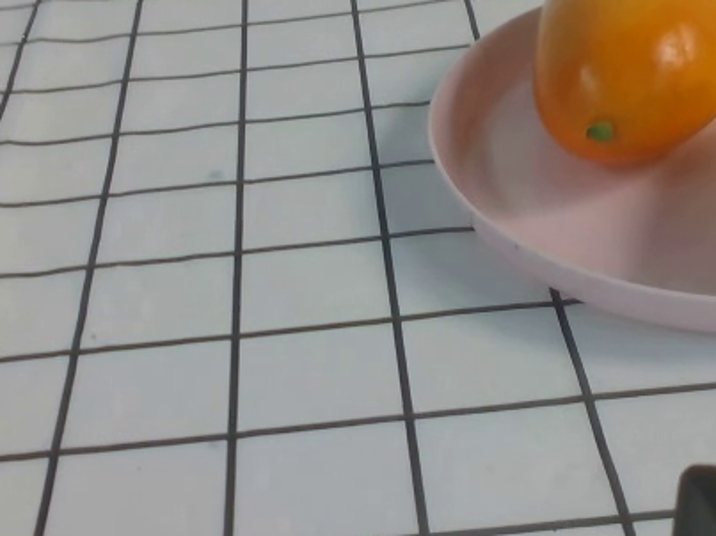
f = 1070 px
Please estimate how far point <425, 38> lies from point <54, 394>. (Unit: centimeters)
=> 22.5 cm
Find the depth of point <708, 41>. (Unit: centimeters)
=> 32.4 cm
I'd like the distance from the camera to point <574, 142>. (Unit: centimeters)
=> 33.6 cm
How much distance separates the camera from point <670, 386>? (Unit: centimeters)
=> 28.9 cm
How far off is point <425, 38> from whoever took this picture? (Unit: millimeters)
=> 451 mm
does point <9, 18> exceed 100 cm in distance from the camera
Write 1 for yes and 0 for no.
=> 0
